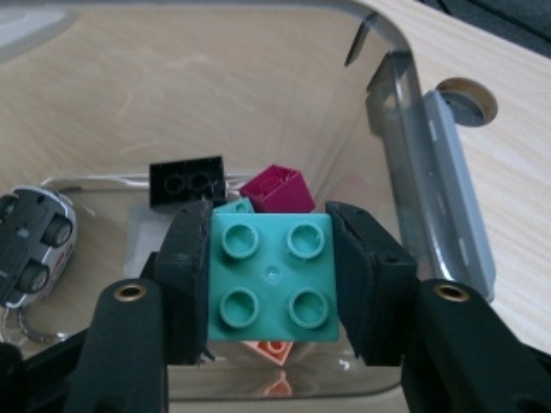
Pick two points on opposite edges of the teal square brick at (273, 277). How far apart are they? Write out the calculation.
Physical size ≈ 3.1 cm
Edges: (273, 214), (273, 339)
Size in the image = 339 - 214 = 125 px
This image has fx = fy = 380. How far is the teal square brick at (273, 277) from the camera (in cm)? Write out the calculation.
Depth = focal length · physical size / size in the image = 380 · 3.1 / 125 = 9.4 cm
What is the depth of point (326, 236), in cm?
9.5
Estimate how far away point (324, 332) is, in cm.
8.9
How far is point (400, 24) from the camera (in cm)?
33.2
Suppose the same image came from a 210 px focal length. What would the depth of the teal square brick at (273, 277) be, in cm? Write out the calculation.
Depth = focal length · physical size / size in the image = 210 · 3.1 / 125 = 5.2 cm
